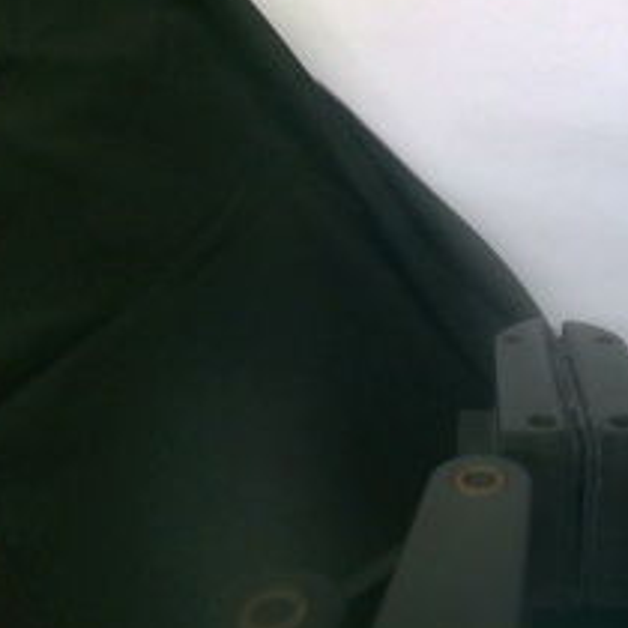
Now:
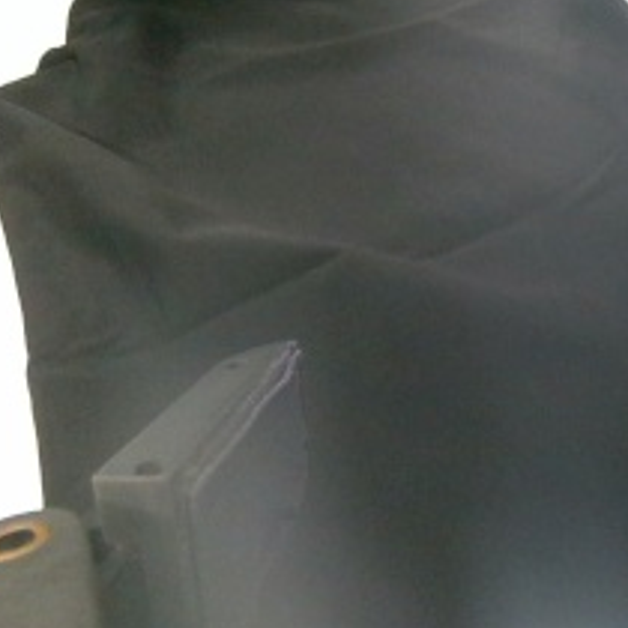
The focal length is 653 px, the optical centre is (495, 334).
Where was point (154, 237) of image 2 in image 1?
out of view
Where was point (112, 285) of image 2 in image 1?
out of view
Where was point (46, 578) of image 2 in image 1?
on the gripper
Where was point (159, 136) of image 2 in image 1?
out of view
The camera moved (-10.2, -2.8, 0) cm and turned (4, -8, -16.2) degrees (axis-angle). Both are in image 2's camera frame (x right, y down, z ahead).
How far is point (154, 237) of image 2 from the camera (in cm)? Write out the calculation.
Same point in image 1: out of view, so can't triangulate
Depth by eye: about 18.1 cm
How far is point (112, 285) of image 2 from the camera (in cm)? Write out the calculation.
Same point in image 1: out of view, so can't triangulate
Depth by eye: about 17.6 cm
